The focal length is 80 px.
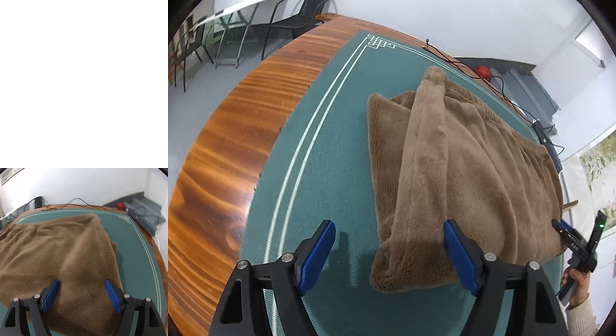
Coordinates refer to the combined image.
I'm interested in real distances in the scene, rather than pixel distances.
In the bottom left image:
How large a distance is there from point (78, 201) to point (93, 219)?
1761 mm

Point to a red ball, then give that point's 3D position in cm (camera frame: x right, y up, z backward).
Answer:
[120, 205], at (83.1, 107.2, -147.3)

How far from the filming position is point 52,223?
9.32 inches

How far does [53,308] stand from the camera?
0.270 feet

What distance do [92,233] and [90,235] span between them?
1.0cm

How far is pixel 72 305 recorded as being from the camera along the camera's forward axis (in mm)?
88

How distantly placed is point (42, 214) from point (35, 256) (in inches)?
15.19

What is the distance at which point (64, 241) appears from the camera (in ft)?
0.602

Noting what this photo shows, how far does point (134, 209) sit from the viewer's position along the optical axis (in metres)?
0.376

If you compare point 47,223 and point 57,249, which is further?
point 47,223

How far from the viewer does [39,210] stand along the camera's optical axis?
485 mm

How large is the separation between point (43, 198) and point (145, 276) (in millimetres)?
2274

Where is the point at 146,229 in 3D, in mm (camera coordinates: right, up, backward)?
(308, 119, -297)

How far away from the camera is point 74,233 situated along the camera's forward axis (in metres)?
0.205

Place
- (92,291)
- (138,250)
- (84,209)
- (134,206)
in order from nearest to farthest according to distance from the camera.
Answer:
(92,291)
(138,250)
(84,209)
(134,206)

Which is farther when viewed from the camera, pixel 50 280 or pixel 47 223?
pixel 47 223

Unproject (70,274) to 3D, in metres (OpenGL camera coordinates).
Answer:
(-0.021, -0.035, -0.122)

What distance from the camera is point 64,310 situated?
0.083 m
